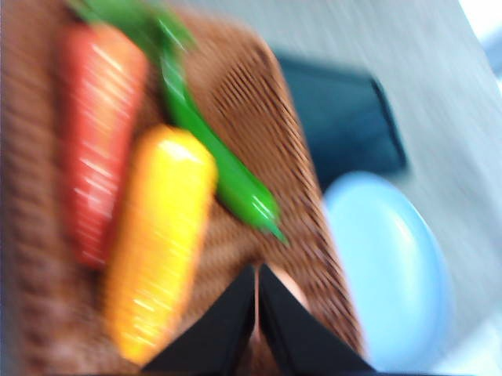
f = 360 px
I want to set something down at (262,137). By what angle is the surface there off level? roughly 65 deg
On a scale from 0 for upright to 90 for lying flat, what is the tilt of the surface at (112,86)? roughly 55 deg
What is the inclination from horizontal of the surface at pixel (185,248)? roughly 33 deg
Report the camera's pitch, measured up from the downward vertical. roughly 40 deg
